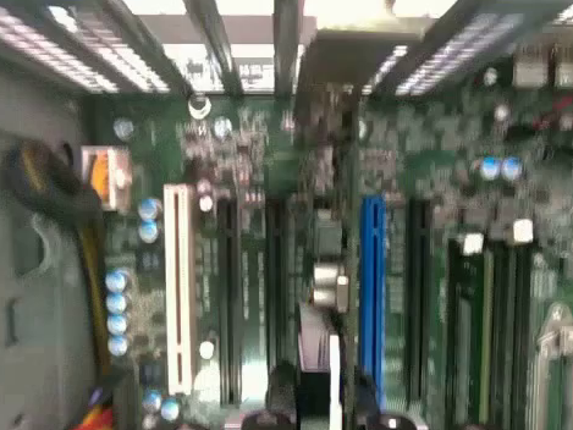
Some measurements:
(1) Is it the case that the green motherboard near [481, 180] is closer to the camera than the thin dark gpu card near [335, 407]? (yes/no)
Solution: no
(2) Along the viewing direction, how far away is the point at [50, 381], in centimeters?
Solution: It's about 21.1 cm away.
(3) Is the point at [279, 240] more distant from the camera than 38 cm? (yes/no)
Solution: no
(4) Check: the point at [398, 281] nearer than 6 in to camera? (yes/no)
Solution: no
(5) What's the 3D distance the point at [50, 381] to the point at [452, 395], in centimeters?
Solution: Close to 20.1 cm.
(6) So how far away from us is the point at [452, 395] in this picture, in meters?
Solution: It's about 0.254 m away.
